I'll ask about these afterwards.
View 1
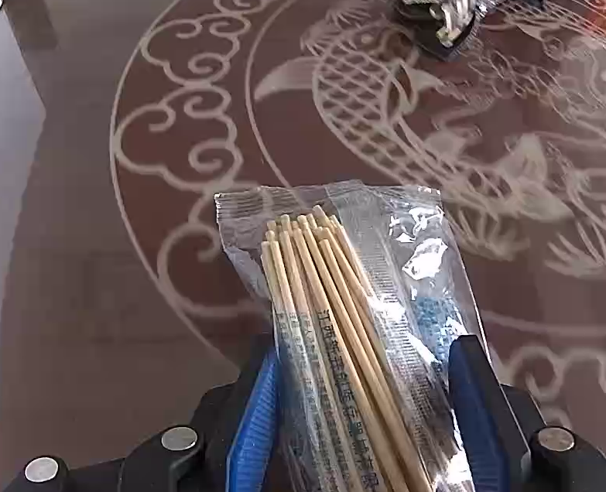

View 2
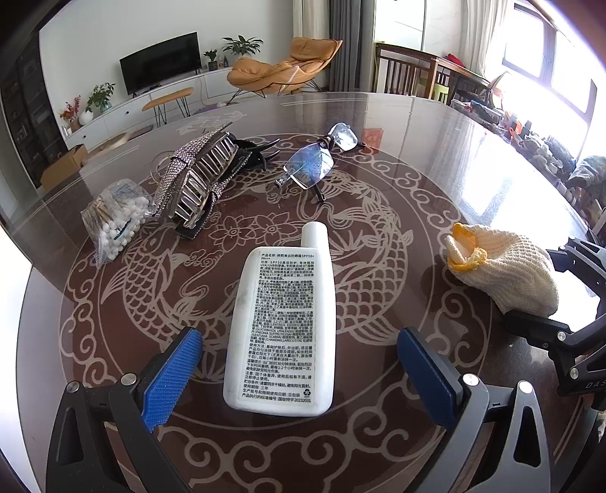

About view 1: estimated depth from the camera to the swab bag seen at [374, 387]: 0.11 metres
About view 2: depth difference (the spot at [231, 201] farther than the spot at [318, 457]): 0.10 metres
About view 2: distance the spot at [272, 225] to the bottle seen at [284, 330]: 0.09 metres
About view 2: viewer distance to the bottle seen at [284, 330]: 0.09 metres
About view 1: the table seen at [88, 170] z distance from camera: 0.17 metres
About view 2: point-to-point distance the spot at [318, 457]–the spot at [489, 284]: 0.13 metres
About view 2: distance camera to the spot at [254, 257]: 0.12 metres
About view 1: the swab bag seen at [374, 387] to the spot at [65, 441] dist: 0.09 metres
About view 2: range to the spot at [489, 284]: 0.10 metres
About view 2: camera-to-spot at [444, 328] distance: 0.11 metres
